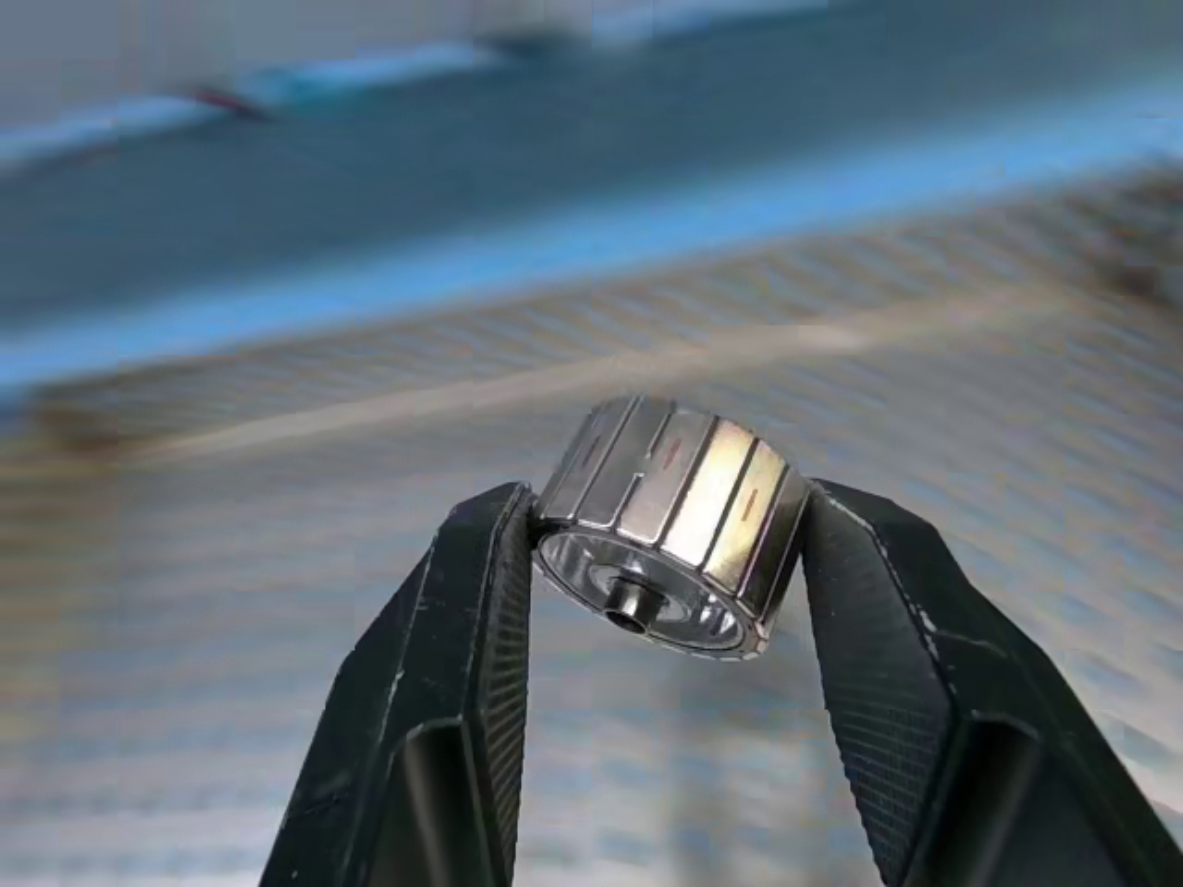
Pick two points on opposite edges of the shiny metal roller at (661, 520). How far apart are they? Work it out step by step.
Physical size ≈ 3.3 cm
Edge pixels: (550, 482), (793, 565)
Size in pixels = √((793 − 550)² + (565 − 482)²) = 257 px
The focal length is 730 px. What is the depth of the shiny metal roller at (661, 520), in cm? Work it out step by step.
Distance = focal length × physical size ÷ size in pixels = 730 × 3.3 ÷ 257 = 9.4 cm
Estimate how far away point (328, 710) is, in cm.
6.5
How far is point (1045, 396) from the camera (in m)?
0.205
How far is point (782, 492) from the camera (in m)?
0.094
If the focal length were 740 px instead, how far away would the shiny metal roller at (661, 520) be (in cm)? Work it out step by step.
Distance = focal length × physical size ÷ size in pixels = 740 × 3.3 ÷ 257 = 9.5 cm
